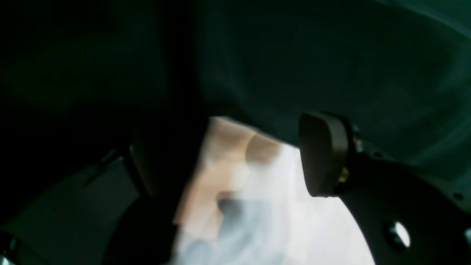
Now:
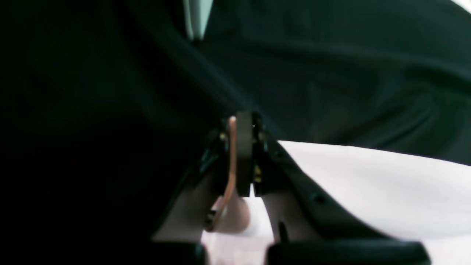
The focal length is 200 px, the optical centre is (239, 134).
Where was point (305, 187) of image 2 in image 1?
on the gripper
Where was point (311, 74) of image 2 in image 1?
[373, 33]
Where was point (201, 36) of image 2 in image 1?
out of view
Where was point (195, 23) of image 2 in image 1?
out of view
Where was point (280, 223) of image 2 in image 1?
on the gripper
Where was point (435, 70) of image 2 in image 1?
out of view
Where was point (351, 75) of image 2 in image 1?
[423, 40]
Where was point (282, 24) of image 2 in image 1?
out of view
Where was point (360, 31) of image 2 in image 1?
out of view
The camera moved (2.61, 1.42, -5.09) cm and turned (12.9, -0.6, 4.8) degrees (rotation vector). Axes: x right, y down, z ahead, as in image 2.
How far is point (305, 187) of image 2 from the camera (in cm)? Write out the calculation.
Same point in image 1: it moves with the camera, so can't triangulate
Depth ~ 6.6 cm
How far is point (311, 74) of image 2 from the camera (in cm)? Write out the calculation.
Same point in image 1: (373, 33)
Lens distortion: small
Corrected for the turn = (373, 33) rotated by (-12.9, 0.6, -4.8) degrees = (358, 74)
Disparity in x = 358 - 311 = 47 px
Pixels from centre = 358 - 239 = 119 px
Depth = (focal length * move right - pixels from centre * move ahead) / disparity = (200 * 2.61 - 119 * (-5.09)) / 47 = (522 - (-605.71)) / 47 = 1127.71 / 47 = 24.0 cm
